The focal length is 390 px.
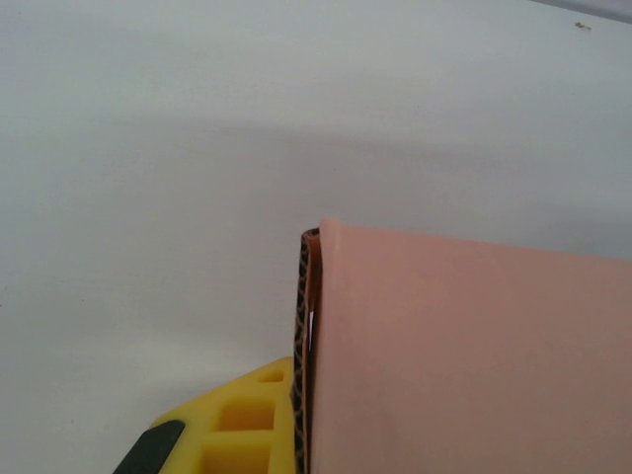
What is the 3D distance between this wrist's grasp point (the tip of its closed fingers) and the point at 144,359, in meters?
0.13

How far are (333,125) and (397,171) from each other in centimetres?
5.6

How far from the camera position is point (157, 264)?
0.21m

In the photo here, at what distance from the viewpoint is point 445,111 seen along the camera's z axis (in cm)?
30.7

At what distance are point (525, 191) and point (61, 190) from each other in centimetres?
31.7

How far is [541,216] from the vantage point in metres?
0.29

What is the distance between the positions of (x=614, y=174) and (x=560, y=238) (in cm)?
10.2

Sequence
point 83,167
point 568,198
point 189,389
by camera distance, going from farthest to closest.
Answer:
point 568,198 → point 83,167 → point 189,389

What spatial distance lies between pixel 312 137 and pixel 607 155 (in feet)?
0.89

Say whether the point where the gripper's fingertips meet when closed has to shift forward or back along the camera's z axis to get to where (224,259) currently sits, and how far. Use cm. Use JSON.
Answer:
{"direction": "forward", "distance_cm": 12.7}

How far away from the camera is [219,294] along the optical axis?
21.2cm

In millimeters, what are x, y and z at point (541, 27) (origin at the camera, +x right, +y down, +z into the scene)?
(229, -210, 383)

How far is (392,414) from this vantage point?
7.0cm

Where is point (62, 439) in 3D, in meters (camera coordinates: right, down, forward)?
(-0.112, 0.091, 0.172)

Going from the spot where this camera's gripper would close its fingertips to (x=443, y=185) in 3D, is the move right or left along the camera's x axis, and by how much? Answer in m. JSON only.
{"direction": "right", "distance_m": 0.093}

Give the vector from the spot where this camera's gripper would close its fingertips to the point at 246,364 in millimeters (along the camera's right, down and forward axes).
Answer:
(-37, 33, 110)

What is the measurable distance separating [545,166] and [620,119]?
0.12 metres

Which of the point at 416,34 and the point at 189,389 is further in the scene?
the point at 416,34

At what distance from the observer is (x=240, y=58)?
273 mm

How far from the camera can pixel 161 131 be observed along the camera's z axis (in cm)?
23.8

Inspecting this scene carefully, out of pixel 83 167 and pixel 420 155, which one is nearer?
pixel 83 167

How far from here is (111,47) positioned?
9.81 inches

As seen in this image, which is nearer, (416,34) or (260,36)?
(260,36)

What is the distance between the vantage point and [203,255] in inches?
8.57

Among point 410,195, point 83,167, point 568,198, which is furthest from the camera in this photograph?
point 568,198

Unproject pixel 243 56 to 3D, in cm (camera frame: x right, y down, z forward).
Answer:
(-4.9, -12.8, 27.4)

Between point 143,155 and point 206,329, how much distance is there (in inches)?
4.32
